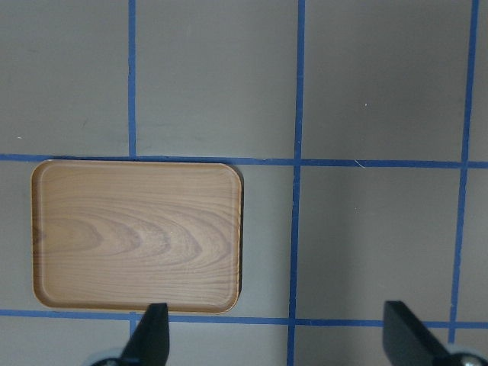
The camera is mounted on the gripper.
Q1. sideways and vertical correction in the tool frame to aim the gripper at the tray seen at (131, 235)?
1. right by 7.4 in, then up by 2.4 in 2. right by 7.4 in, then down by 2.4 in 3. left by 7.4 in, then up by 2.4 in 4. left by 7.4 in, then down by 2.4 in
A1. 4

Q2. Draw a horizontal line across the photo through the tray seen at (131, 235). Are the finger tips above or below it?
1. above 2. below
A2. 2

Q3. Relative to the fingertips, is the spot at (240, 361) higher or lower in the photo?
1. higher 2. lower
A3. 2

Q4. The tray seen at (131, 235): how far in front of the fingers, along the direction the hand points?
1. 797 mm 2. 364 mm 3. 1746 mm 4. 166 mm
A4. 2

